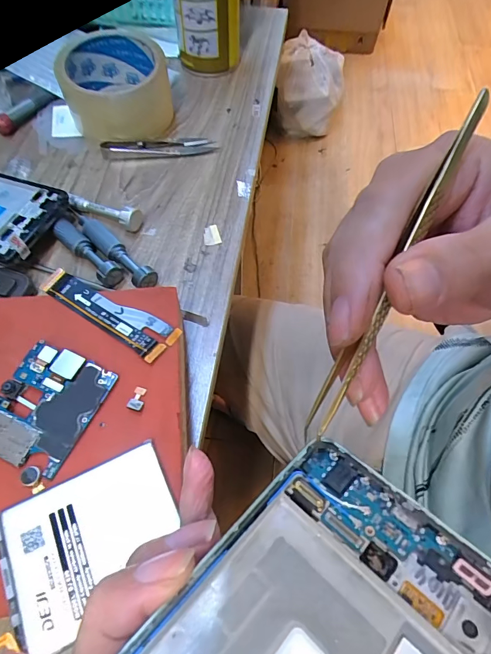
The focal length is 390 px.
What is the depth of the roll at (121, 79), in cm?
37.7
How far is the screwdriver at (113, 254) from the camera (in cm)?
29.6
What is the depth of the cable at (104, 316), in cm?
23.3
